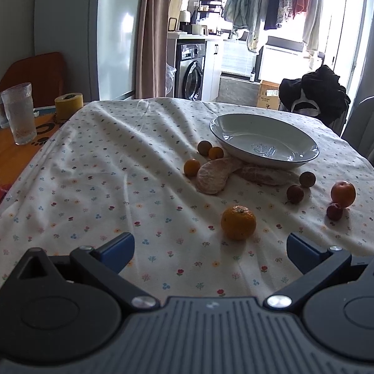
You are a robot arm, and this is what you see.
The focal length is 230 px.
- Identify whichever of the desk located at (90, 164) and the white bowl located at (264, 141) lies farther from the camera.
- the white bowl
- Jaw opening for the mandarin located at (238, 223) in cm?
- around 3.9 centimeters
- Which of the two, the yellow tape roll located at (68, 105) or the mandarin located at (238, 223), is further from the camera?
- the yellow tape roll
